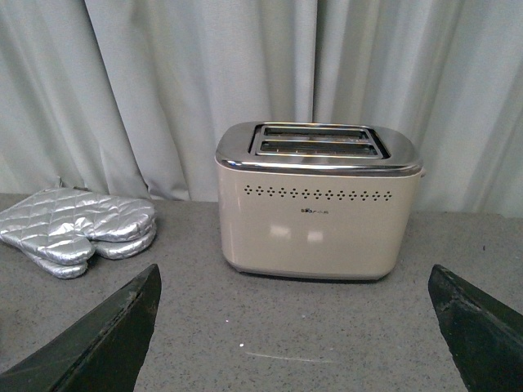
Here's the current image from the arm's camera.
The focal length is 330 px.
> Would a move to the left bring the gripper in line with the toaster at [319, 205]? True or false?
false
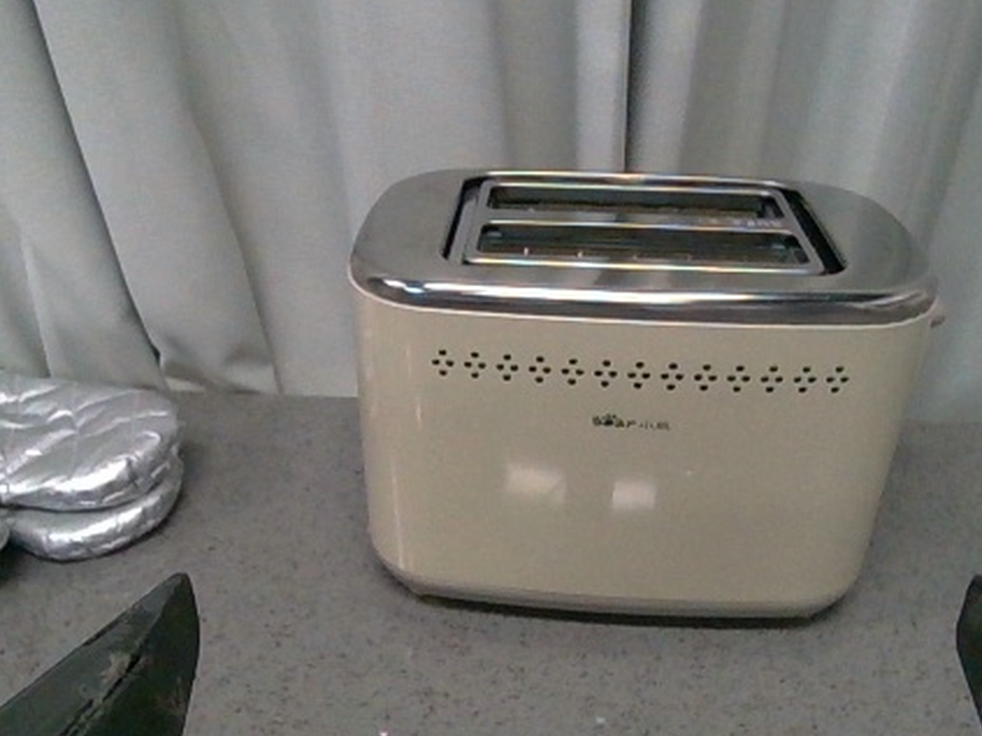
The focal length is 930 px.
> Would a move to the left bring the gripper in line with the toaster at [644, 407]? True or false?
false
